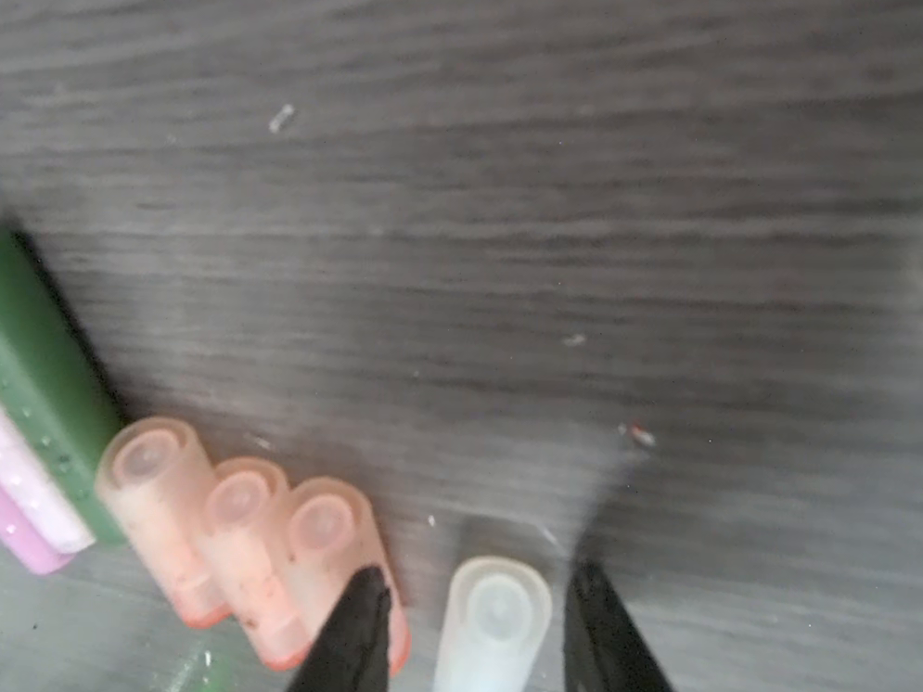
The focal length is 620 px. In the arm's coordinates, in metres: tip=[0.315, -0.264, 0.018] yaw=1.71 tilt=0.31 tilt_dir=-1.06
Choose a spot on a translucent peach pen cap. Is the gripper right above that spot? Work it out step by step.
Translucent peach pen cap: at (241, 512)
Going straight down, the gripper lands at: (466, 613)
Offset right in the picture ≈ -0.036 m
Offset up in the picture ≈ 0.009 m
Picture right, in the arm's axes = (cos(yaw), sin(yaw)) = (cos(1.71), sin(1.71)) = (-0.139, 0.990)
Picture up, in the arm's axes = (-sin(yaw), cos(yaw)) = (-0.990, -0.139)
Move = offset right × picture right + offset up × picture up = -0.036 × (-0.139, 0.990) + 0.009 × (-0.990, -0.139) = (-0.004, -0.037) m
Goal = tip + move = (0.315, -0.264) + (-0.004, -0.037) = (0.311, -0.301) m
Distance to move = √((-0.004)² + (-0.037)²) = 0.037 m
Lined up (within 0.02 m)? 0.037 ≥ 0.02, so no
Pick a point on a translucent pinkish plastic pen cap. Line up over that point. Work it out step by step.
Translucent pinkish plastic pen cap: at (155, 477)
Going straight down, the gripper lands at: (466, 613)
Offset right in the picture ≈ -0.051 m
Offset up in the picture ≈ 0.013 m
Picture right, in the arm's axes = (cos(yaw), sin(yaw)) = (cos(1.71), sin(1.71)) = (-0.139, 0.990)
Picture up, in the arm's axes = (-sin(yaw), cos(yaw)) = (-0.990, -0.139)
Move = offset right × picture right + offset up × picture up = -0.051 × (-0.139, 0.990) + 0.013 × (-0.990, -0.139) = (-0.006, -0.052) m
Goal = tip + move = (0.315, -0.264) + (-0.006, -0.052) = (0.309, -0.316) m
Distance to move = √((-0.006)² + (-0.052)²) = 0.052 m
Already lined up (within 0.02 m)? 0.052 ≥ 0.02, so no
